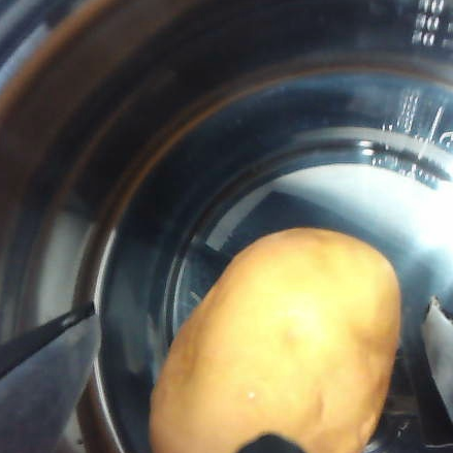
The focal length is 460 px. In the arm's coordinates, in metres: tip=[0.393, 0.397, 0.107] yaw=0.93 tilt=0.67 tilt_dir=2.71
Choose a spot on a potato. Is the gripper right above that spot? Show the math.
Potato: at (282, 351)
Where the gripper would land: (262, 315)
Error right in the picture ≈ 0.008 m
Error up in the picture ≈ -0.010 m
Picture right, in the arm's axes = (cos(yaw), sin(yaw)) = (cos(0.93), sin(0.93)) = (0.598, 0.802)
Picture up, in the arm's axes = (-sin(yaw), cos(yaw)) = (-0.802, 0.598)
Move = error right × picture right + error up × picture up = 0.008 × (0.598, 0.802) + (-0.010) × (-0.802, 0.598) = (0.013, 0.000) m
New position = tip + move = (0.393, 0.397) + (0.013, 0.000) = (0.406, 0.397) m
Distance to move = √(0.013² + 0.000²) = 0.013 m
Lined up (within 0.02 m)? 0.013 < 0.02, so yes
